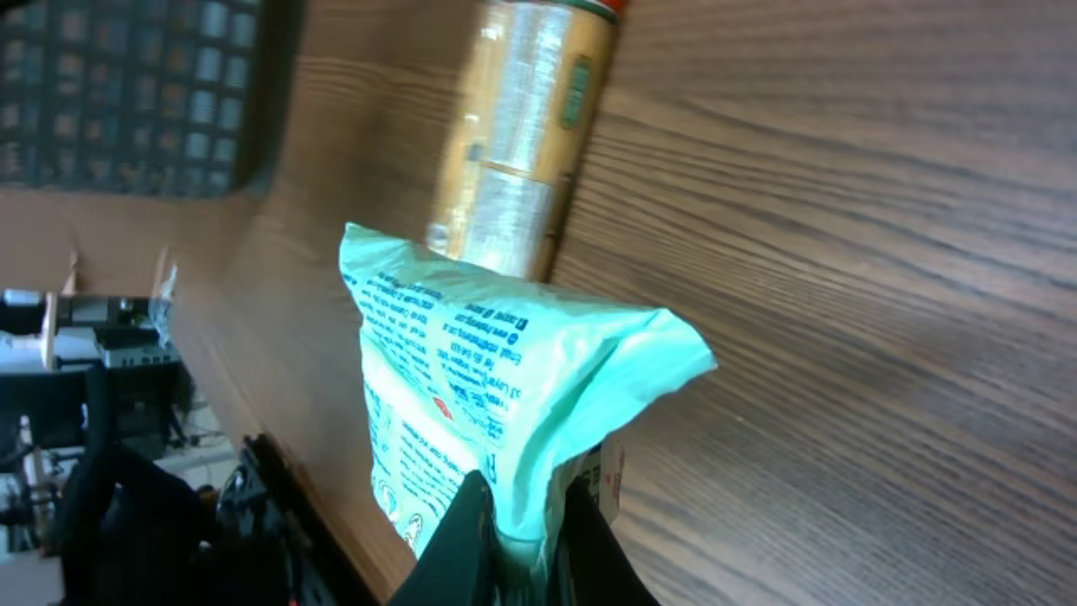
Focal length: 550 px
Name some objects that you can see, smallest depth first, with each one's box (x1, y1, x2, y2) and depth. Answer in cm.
1. brown cylindrical container: [427, 0, 623, 279], 25.1 cm
2. gray plastic basket: [0, 0, 263, 197], 43.8 cm

